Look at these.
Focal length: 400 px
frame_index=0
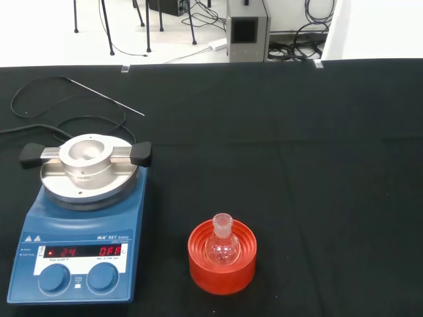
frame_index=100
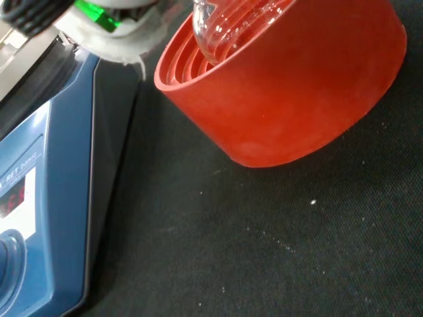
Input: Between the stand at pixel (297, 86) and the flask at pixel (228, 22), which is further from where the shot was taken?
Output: The flask
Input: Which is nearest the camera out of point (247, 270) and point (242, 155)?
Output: Point (247, 270)
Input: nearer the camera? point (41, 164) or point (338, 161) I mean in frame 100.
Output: Point (338, 161)
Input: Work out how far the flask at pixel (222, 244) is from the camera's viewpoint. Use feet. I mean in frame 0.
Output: 1.8 ft
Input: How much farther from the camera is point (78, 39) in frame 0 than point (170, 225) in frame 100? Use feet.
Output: 8.9 ft
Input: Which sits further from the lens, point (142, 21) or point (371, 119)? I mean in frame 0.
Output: Point (142, 21)
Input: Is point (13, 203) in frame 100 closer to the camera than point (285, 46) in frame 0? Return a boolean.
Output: True
